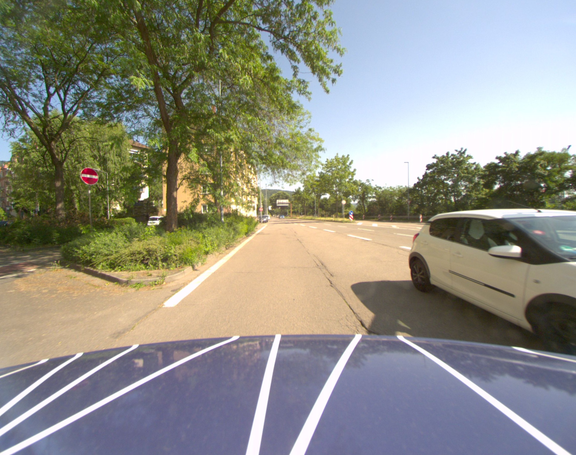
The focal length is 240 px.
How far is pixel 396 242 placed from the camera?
12682mm

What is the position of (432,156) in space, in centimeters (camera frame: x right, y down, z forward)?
(2276, -1119, 3806)

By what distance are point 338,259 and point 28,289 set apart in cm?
846

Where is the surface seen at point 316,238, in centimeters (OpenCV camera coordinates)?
(178, 69, 1540)

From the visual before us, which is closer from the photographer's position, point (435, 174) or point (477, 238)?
point (477, 238)

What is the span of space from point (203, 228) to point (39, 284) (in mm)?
5914

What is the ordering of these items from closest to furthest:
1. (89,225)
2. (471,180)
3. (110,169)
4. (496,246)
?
(496,246) → (89,225) → (110,169) → (471,180)

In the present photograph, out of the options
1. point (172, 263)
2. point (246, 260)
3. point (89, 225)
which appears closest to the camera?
point (172, 263)

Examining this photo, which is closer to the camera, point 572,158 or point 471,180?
point 572,158

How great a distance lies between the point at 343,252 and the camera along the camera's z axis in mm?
9900

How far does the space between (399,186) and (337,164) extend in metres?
22.5

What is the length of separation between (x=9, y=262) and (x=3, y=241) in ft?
20.7

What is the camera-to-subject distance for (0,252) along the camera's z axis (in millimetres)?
10681

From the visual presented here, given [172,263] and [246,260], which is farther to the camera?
[246,260]

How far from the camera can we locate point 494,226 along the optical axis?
132 inches

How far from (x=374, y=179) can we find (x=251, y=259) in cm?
5765

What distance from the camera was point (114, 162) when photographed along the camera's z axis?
3097 centimetres

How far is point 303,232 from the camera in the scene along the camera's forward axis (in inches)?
817

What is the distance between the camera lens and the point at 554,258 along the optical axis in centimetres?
352

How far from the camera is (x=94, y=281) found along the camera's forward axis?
5723mm

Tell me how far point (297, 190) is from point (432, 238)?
68214 mm

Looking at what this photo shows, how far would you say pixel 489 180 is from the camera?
2800cm

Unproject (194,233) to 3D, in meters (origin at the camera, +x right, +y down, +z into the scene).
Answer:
(-3.84, 0.26, 9.55)
